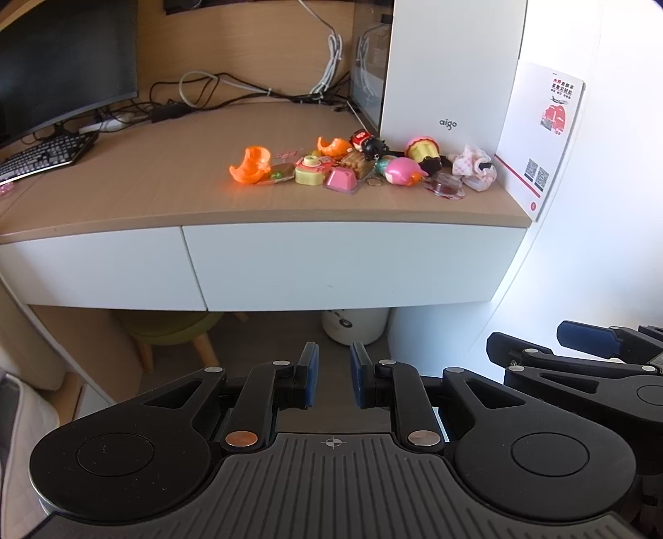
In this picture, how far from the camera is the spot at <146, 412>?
I'd say 0.062m.
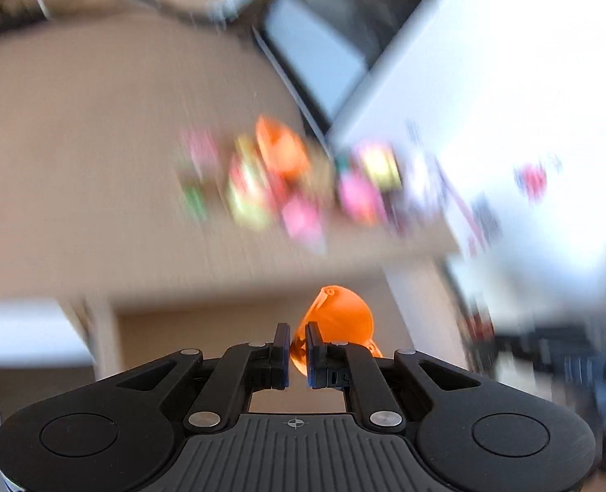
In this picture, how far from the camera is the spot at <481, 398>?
I'd say 0.061m.
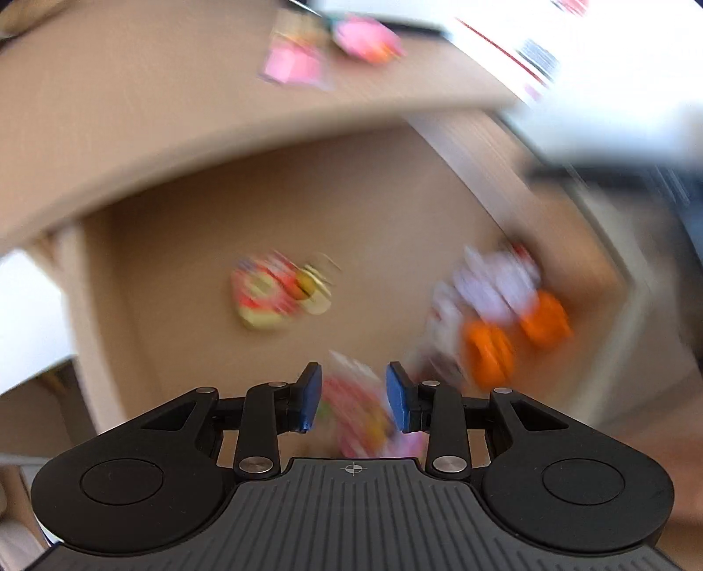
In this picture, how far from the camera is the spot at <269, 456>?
I'd say 0.064m.
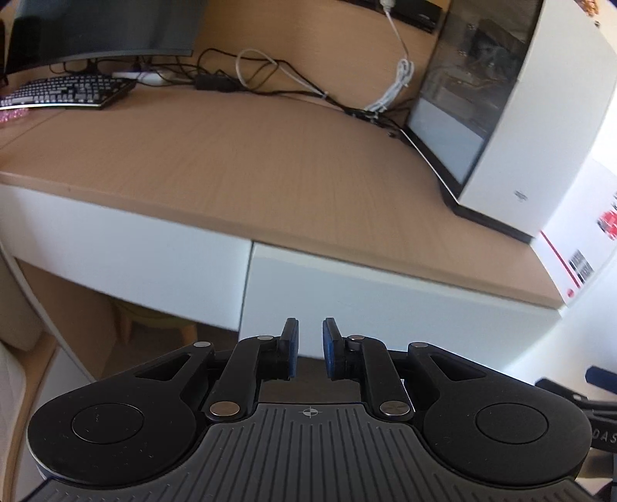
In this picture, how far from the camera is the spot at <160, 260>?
I'd say 0.284m.
